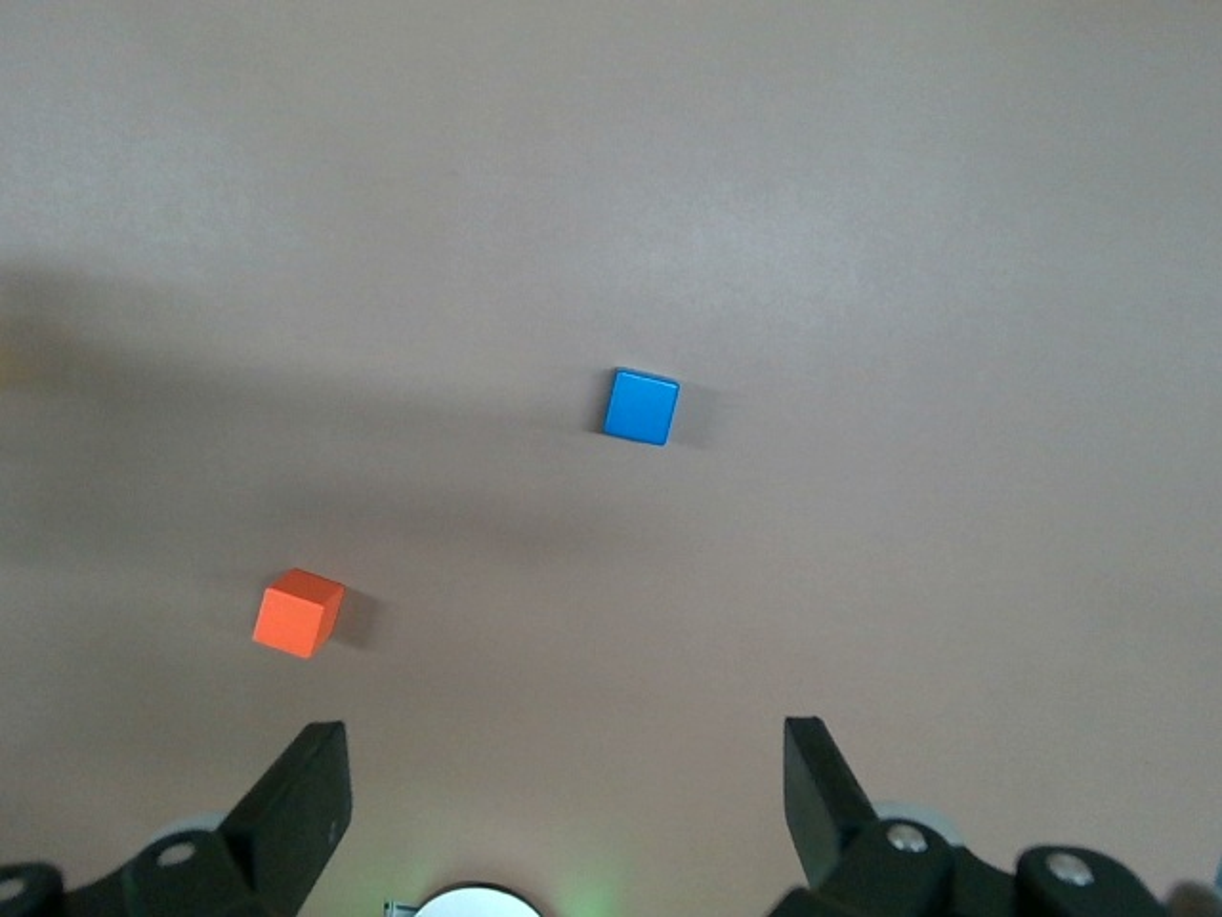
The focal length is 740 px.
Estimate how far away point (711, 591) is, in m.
0.644
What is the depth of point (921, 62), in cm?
55.7
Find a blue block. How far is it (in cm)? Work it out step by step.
Position in the image: (638, 405)
Edges: (607, 399), (674, 415)
Size in the image = sqrt((674 - 607)^2 + (415 - 399)^2) = 69 px
True size: about 5.3 cm
Depth = focal length * true size / size in the image = 740 * 5.3 / 69 = 56.8 cm
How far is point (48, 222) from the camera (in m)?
0.594
